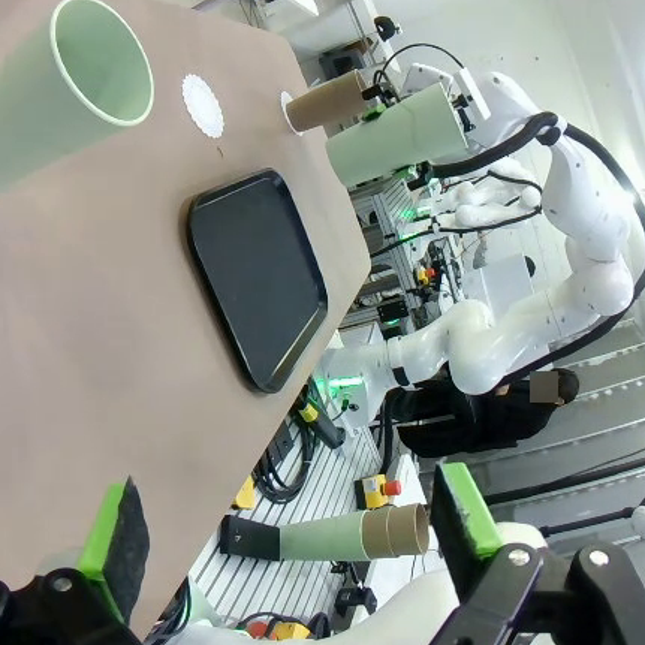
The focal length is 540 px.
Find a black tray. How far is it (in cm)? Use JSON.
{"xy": [255, 258], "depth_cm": 77.1}
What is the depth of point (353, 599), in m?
0.970
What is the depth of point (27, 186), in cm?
39.8
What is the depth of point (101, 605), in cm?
8.4
